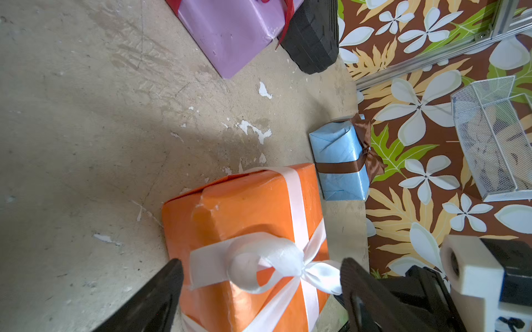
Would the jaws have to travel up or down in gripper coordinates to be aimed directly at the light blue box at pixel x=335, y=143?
To aim directly at the light blue box at pixel x=335, y=143, the end effector must shift, in its own frame, down.
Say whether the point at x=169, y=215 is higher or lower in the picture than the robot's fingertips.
In the picture, the point at x=169, y=215 appears higher than the robot's fingertips.
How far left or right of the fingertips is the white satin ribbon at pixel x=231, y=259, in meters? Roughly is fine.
For the white satin ribbon at pixel x=231, y=259: 0.02 meters to the left.
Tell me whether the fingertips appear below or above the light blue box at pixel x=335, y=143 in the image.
In the image, the fingertips are below the light blue box at pixel x=335, y=143.
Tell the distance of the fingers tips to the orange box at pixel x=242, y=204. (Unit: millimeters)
roughly 39 millimeters
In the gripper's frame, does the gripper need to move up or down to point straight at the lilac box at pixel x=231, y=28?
In gripper coordinates, the vertical direction toward the lilac box at pixel x=231, y=28 is up.
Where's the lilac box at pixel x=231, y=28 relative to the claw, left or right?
Should be left.
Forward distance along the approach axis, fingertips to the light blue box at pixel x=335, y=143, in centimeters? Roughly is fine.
That'd be 25 centimeters.
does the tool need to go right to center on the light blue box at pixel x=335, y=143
Yes
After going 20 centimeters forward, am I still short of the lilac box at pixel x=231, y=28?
No
